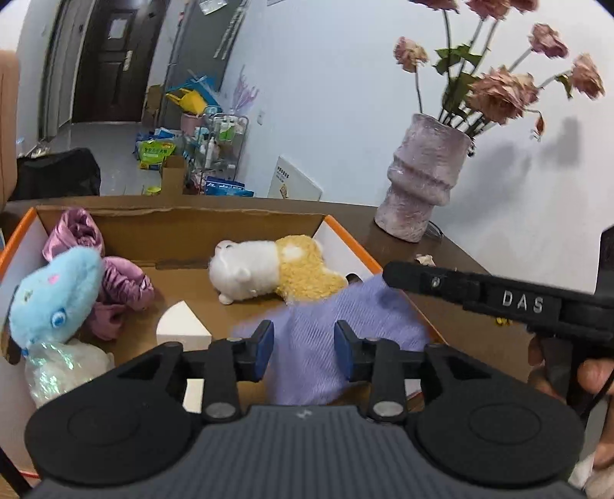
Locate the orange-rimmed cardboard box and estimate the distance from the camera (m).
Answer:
[191,222], 0.267 m

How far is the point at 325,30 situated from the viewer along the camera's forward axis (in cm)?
104.5

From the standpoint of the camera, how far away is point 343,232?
31.7 centimetres

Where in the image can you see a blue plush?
(57, 295)

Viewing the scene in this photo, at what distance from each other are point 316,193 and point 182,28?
7.366 ft

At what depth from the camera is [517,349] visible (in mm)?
350

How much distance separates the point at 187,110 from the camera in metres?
2.042

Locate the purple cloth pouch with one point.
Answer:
(308, 342)

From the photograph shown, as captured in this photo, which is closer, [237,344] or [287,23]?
[237,344]

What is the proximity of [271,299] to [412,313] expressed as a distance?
0.483ft

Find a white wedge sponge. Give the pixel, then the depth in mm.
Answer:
(182, 327), 199 mm

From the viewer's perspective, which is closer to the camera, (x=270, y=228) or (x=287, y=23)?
(x=270, y=228)

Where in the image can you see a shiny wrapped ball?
[61,368]

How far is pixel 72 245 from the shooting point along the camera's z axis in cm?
17.5

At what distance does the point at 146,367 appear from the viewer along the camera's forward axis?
0.079 m

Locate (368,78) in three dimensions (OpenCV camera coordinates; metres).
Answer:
(0.227, -0.645, 0.885)

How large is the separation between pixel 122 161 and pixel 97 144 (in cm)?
73.5

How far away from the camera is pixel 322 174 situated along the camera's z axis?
1.143 metres

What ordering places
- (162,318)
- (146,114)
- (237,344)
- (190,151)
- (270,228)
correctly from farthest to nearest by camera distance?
(146,114)
(190,151)
(270,228)
(162,318)
(237,344)

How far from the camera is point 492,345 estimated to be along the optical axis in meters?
0.341

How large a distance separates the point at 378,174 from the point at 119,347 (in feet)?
2.887

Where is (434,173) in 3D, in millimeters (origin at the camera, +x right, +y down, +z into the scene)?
(228, -147, 460)
